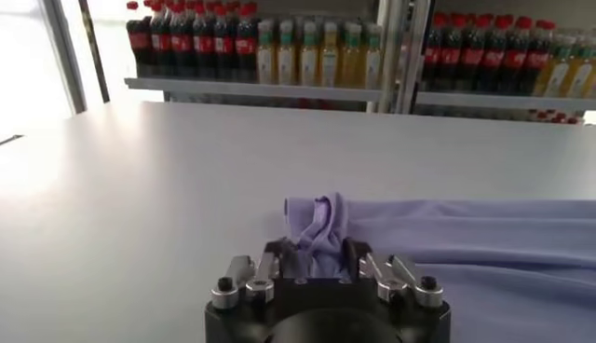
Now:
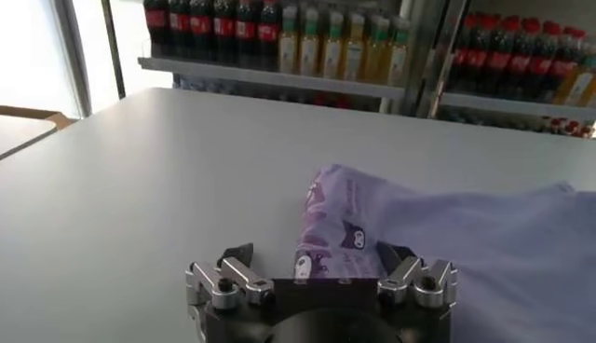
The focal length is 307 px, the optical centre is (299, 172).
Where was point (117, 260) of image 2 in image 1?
[39, 244]
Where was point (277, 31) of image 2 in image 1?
[254, 44]
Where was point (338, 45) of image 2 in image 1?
[313, 53]
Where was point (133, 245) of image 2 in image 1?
[58, 232]
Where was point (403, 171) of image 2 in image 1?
[342, 160]
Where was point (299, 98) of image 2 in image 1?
[284, 107]
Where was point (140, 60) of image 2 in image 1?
[126, 80]
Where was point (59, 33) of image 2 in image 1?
[58, 62]
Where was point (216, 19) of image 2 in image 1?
[195, 37]
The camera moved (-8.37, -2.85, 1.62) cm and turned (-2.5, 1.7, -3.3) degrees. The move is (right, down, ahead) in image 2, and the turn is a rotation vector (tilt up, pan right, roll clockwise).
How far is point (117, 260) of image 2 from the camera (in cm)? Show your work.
In image 1: (39, 244)
Lens distortion: small
Without the rotation = (39, 244) rotated by (2.5, -1.7, 3.3) degrees = (22, 216)
Shift in x = 22 - 117 = -95 px
Pixels from centre = 22 - 299 = -277 px
Depth = (focal length × move right - pixels from centre × move ahead) / shift = (307 × (-8.37) - (-277) × 1.62) / (-95) = (-2569.59 - (-448.74)) / (-95) = -2120.85 / (-95) = 22.3 cm
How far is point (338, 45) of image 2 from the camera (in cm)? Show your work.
In image 1: (313, 53)
Lens distortion: small
Without the rotation = (313, 53) rotated by (2.5, -1.7, 3.3) degrees = (311, 38)
Shift in x = 311 - 338 = -27 px
Pixels from centre = 311 - 299 = 12 px
Depth = (focal length × move right - pixels from centre × move ahead) / shift = (307 × (-8.37) - 12 × 1.62) / (-27) = (-2569.59 - 19.44) / (-27) = -2589.03 / (-27) = 95.9 cm
